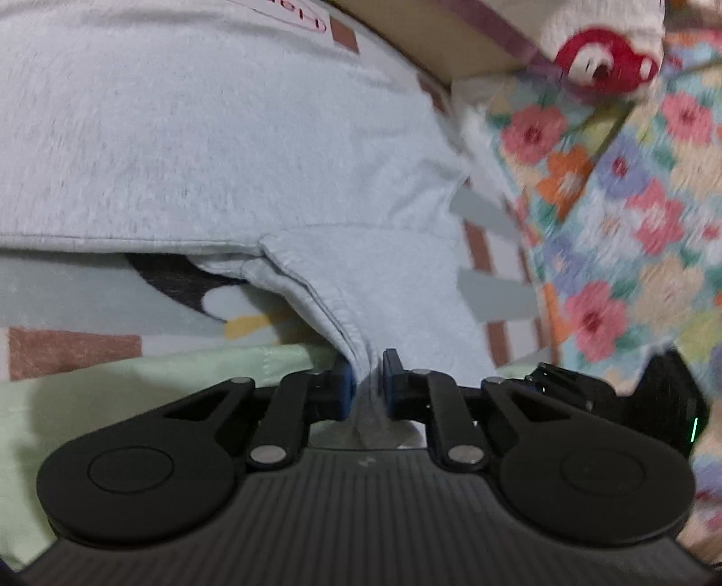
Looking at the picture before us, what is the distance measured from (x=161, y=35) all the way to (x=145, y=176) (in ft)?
0.398

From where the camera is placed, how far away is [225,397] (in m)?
0.082

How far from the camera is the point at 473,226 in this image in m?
0.457

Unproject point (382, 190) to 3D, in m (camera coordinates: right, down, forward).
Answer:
(0.016, -0.075, 0.276)

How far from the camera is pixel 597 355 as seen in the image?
0.600 metres

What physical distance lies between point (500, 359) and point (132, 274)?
408 millimetres

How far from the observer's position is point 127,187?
0.123 metres

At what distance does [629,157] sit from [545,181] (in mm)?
220

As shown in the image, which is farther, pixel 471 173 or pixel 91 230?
pixel 471 173

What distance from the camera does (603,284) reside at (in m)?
0.595

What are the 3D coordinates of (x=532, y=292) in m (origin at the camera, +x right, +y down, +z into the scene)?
(0.343, 0.026, 0.625)

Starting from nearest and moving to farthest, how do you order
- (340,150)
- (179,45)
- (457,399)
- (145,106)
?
(457,399)
(145,106)
(179,45)
(340,150)

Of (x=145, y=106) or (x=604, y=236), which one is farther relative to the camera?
(x=604, y=236)

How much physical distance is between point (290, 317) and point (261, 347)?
0.024m

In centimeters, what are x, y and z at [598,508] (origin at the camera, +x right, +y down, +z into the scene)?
(4.1, 4.0, 3.8)

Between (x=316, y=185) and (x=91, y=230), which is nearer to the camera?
(x=91, y=230)

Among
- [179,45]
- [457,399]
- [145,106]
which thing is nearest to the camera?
[457,399]

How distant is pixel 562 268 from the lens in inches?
25.36

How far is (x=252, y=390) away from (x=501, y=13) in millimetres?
563

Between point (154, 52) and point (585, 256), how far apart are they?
2.554ft

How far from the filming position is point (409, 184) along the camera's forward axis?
311mm

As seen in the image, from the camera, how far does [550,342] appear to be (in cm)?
63.3

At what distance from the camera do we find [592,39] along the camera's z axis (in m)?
0.370
